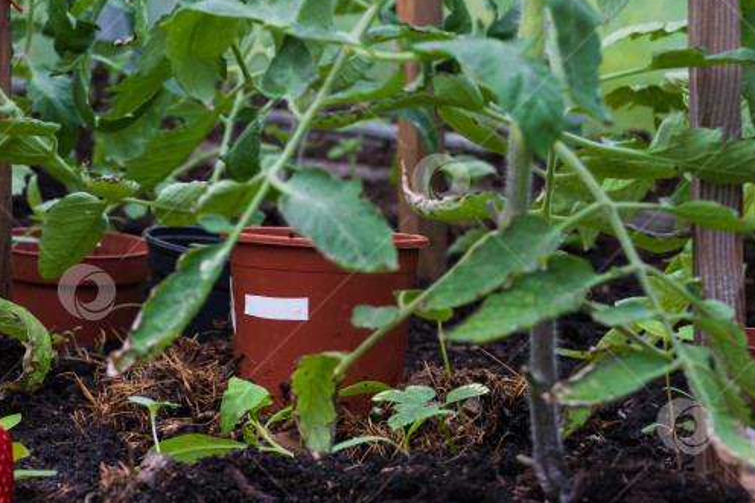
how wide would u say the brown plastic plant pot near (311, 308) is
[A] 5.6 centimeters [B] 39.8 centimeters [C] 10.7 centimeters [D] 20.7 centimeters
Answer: [C] 10.7 centimeters
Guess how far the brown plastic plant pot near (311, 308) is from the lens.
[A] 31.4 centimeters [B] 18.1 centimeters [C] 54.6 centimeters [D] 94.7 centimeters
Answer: [D] 94.7 centimeters
